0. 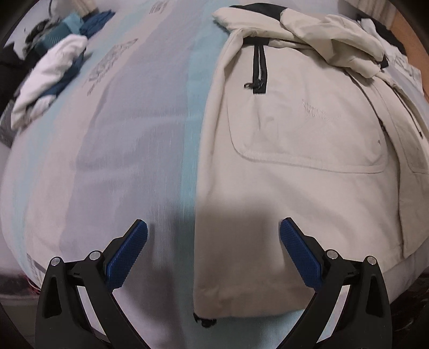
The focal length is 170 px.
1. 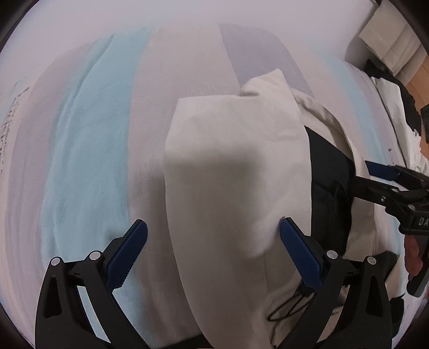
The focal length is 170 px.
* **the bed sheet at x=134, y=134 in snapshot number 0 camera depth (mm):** 156
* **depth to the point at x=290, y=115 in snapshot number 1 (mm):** 104
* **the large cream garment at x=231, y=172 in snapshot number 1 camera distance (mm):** 93
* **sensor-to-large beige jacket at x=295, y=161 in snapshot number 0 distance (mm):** 132
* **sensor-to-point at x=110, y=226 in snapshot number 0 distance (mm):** 123
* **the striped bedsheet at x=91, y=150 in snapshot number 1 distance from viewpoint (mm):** 144
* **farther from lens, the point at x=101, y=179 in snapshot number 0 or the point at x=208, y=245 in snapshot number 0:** point at x=101, y=179 in snapshot number 0
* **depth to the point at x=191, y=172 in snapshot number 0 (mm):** 137
